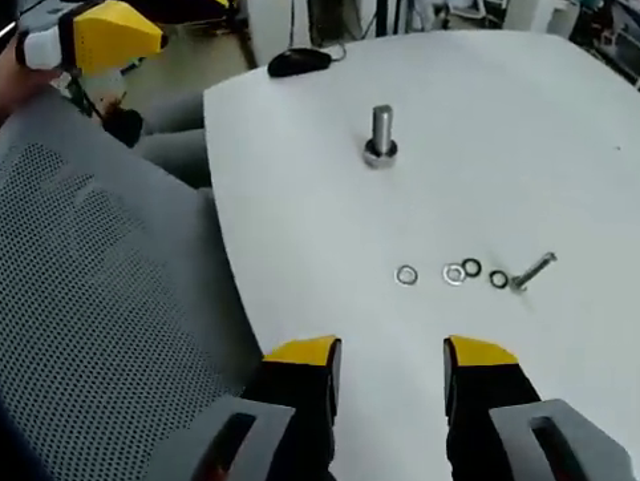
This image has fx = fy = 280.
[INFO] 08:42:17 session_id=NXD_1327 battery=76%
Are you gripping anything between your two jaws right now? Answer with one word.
No
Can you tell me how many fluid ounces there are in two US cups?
There are 16 US fluid ounces in two US cups.
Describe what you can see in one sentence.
A white table with two bolts, several small rings and a black computer mouse on it is in front of my yellow-tipped gripper, with a grey mesh chair back to the left.
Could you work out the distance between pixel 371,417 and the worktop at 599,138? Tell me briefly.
It comes to 51.3 cm.
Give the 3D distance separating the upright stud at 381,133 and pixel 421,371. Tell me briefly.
Roughly 21.0 cm.
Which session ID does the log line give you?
The session ID is NXD_1327.
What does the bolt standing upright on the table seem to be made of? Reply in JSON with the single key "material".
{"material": "metal"}
